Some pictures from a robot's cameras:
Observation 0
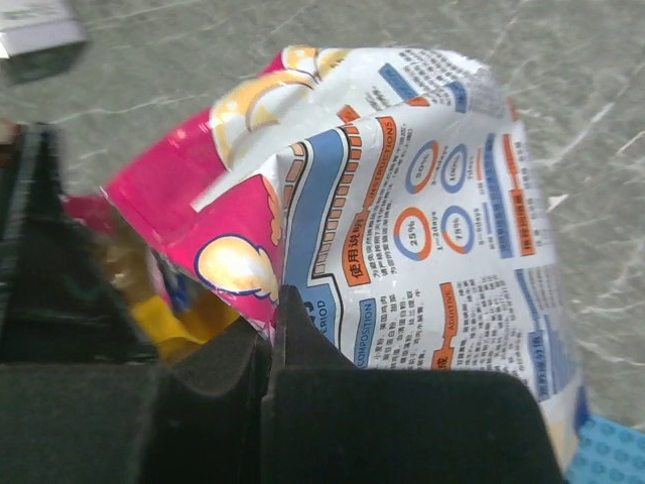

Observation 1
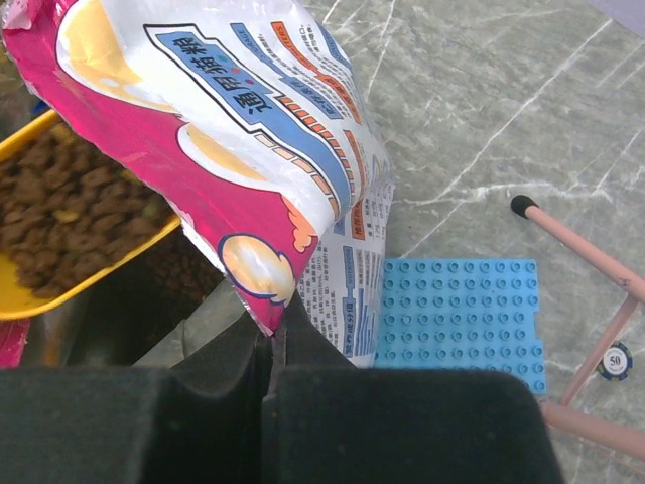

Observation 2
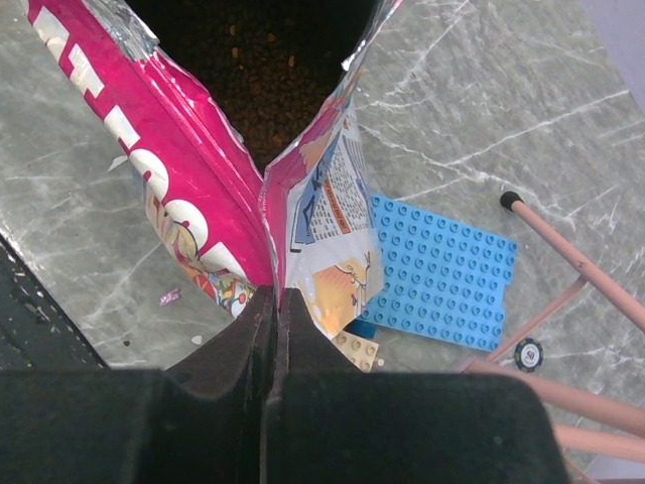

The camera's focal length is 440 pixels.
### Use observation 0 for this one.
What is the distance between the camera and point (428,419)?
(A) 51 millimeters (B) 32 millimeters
B

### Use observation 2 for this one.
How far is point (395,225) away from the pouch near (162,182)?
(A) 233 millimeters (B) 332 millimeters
B

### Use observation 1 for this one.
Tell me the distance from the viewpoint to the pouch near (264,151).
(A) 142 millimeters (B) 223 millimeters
A

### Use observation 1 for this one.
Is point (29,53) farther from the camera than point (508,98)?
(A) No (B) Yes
A

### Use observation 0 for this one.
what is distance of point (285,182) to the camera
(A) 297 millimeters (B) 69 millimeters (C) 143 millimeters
C

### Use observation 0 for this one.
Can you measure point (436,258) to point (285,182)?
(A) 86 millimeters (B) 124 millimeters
A

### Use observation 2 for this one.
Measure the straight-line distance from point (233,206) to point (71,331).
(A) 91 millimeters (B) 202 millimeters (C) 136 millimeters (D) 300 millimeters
D

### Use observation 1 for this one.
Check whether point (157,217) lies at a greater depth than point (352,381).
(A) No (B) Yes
B

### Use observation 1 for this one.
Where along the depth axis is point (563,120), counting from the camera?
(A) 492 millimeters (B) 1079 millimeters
A

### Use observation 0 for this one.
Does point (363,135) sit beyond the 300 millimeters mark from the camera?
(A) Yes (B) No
B

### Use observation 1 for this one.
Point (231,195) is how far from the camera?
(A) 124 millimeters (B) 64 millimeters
A

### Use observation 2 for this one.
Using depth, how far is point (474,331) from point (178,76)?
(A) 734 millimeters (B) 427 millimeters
B

